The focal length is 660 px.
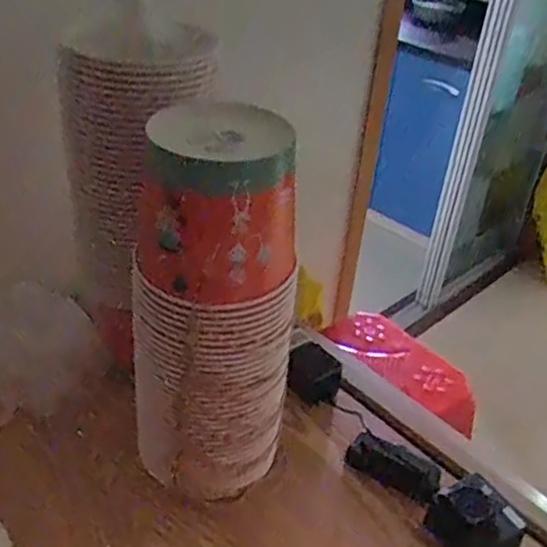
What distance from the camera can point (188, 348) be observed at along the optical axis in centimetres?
61.4

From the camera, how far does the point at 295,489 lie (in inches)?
29.29

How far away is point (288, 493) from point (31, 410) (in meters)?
0.320

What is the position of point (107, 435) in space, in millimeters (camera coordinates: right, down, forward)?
(-198, 192, 779)

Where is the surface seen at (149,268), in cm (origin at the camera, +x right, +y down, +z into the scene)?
(-11.2, -0.4, 59.2)

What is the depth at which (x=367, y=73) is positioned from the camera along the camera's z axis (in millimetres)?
1411

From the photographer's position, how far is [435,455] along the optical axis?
2.653ft

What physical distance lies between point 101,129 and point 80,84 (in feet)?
0.161

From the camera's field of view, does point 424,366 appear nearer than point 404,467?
No

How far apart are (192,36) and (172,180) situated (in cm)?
23.3

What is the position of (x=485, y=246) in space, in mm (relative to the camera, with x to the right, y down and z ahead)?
(764, -98, 2376)

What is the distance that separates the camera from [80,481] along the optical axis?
2.456 ft

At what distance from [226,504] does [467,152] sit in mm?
1893

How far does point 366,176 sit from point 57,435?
126.2 cm

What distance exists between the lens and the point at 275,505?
2.380 feet

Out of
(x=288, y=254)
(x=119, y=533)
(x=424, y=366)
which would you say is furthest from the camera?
(x=424, y=366)

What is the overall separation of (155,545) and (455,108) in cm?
222.6

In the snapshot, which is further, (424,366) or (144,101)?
(424,366)

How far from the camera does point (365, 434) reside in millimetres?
809

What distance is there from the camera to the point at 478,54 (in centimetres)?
208.3

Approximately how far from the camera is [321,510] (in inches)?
28.54

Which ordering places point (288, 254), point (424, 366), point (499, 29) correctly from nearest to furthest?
point (288, 254)
point (424, 366)
point (499, 29)

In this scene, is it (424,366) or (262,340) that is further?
(424,366)
